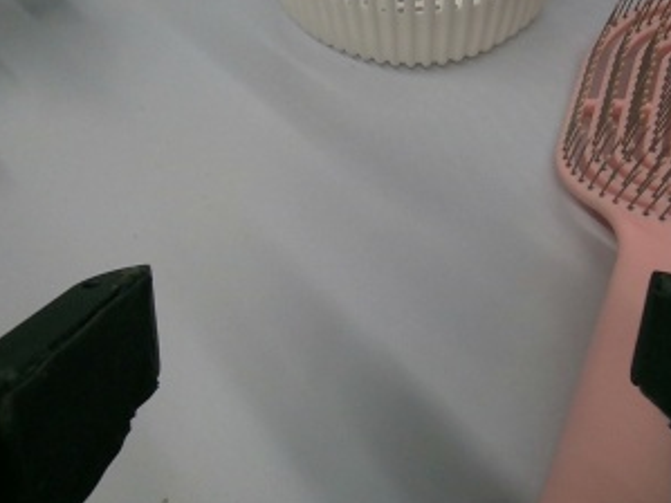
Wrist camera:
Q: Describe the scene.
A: A close view looks down on a pale, smooth surface with soft shadows across it. A pink hairbrush lies along the right side, and the ribbed base of a cream object shows at the top. Dark gripper fingers come in from the left and right edges.
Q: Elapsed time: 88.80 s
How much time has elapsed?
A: The elapsed time is 88.80 s.
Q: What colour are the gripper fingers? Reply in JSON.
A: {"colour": "black"}
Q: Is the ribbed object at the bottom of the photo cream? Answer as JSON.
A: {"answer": "no", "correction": "The ribbed object is cream, but it is at the top of the photo, not the bottom."}
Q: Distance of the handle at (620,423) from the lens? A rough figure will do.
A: 13 centimetres.
